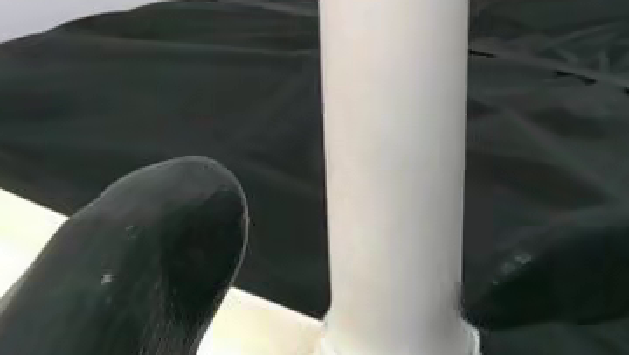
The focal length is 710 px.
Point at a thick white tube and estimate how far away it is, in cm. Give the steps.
Location: (399, 350)
Opposite edges: (324, 80), (465, 80)
Size in pixels = 465 − 324 = 141 px
Physical size ≈ 3.9 cm
Depth = focal length × physical size / size in pixels = 710 × 3.9 / 141 = 19.6 cm
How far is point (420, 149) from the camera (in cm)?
19.0
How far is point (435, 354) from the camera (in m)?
0.206
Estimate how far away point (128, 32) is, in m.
0.546
